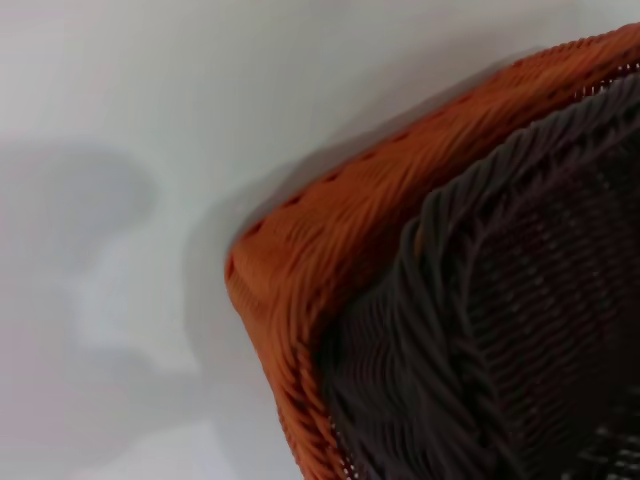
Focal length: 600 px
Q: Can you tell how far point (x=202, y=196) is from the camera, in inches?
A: 10.8 inches, roughly.
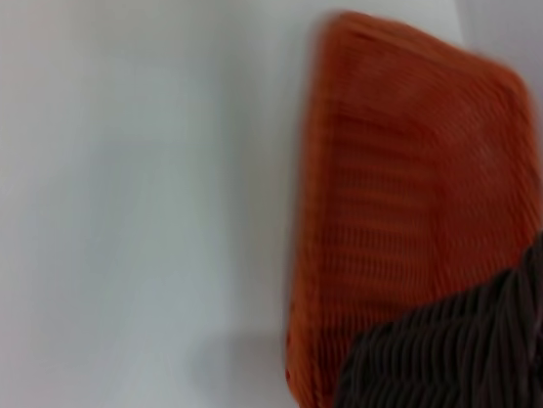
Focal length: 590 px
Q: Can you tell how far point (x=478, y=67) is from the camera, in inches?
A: 18.8 inches, roughly.
